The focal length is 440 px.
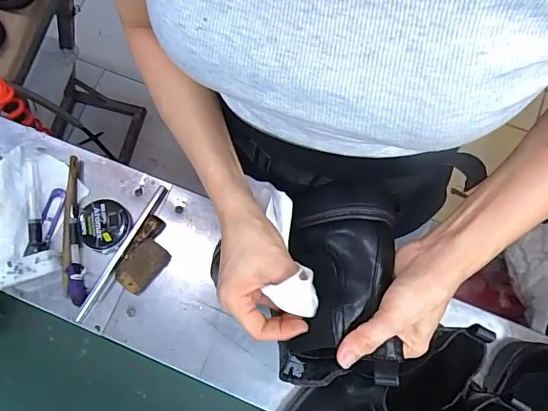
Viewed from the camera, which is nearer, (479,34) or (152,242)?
(479,34)

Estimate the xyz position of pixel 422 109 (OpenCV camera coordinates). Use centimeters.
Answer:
(7.7, -5.0, 23.6)

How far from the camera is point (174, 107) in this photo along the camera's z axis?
1.332 ft

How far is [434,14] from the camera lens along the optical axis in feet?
0.68

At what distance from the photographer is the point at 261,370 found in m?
0.57

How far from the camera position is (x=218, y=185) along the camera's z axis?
1.261 ft

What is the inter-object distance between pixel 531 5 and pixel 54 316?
0.63 meters

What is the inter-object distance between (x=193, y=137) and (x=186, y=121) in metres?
0.02

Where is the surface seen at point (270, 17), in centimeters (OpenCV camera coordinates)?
(-0.3, -10.2, 23.9)

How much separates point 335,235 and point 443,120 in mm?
183

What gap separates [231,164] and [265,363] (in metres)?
0.30

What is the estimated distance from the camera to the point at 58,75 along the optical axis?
114.3cm

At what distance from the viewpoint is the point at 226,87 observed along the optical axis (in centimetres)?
28.4

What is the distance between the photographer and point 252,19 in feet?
0.80

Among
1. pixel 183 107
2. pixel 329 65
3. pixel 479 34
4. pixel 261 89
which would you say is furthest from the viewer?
pixel 183 107

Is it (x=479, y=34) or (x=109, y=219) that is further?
(x=109, y=219)

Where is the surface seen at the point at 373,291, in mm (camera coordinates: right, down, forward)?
(82, 71, 371)

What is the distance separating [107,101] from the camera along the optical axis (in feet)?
4.84

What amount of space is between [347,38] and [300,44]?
26 mm

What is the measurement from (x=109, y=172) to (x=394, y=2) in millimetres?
526

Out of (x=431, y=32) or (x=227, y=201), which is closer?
(x=431, y=32)

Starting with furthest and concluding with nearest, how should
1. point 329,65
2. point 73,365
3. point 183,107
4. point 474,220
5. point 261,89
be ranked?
point 73,365 > point 183,107 > point 474,220 > point 261,89 > point 329,65

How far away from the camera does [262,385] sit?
570mm
